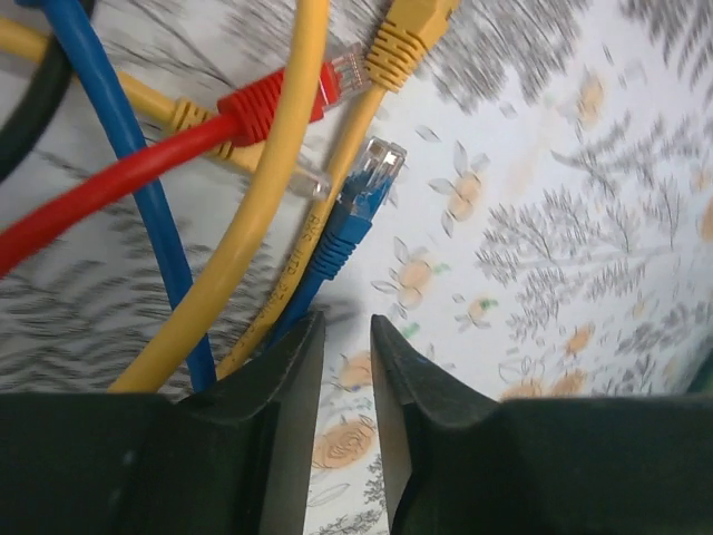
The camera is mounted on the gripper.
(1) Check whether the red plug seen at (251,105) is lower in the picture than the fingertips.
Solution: no
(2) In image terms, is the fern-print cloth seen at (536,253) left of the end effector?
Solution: no
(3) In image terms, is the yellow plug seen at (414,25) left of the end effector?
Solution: no
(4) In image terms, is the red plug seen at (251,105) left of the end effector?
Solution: yes
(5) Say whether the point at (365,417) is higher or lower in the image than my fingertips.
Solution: lower
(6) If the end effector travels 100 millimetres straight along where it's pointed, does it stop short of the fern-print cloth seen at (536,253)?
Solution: no
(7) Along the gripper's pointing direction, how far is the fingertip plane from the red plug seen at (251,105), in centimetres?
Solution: roughly 0.7 centimetres
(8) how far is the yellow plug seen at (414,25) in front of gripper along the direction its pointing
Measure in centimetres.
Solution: roughly 3.4 centimetres
